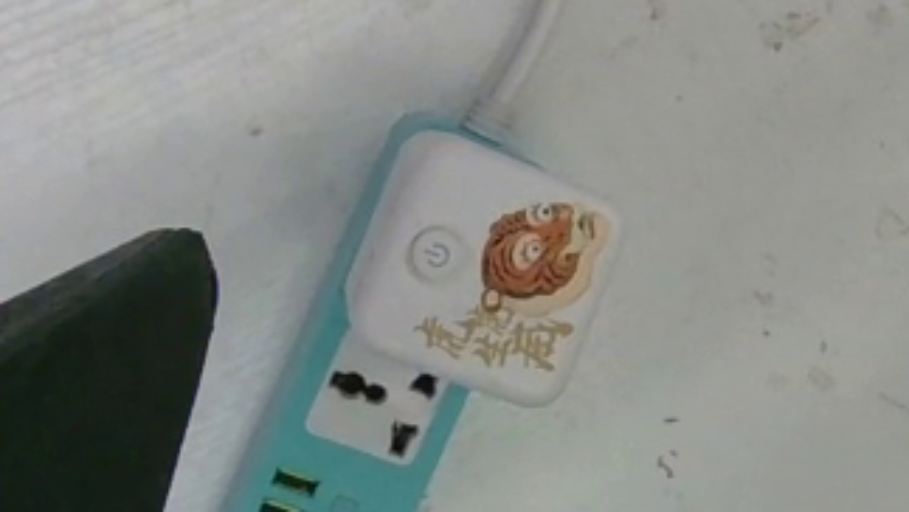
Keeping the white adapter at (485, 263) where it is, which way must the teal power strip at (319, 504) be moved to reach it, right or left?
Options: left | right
right
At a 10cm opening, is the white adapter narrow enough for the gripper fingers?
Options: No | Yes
Yes
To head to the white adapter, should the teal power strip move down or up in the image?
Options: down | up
up
